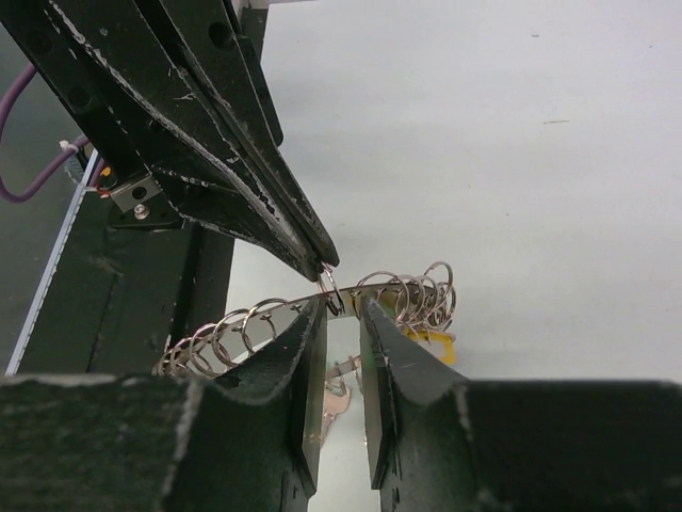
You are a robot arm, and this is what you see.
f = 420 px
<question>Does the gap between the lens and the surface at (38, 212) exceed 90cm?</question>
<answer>No</answer>
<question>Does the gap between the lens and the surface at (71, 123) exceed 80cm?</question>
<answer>No</answer>
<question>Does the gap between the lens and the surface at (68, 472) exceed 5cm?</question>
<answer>No</answer>
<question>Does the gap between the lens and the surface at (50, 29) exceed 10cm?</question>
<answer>Yes</answer>
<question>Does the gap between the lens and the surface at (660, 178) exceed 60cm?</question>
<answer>No</answer>
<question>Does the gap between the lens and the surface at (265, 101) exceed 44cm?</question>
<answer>No</answer>
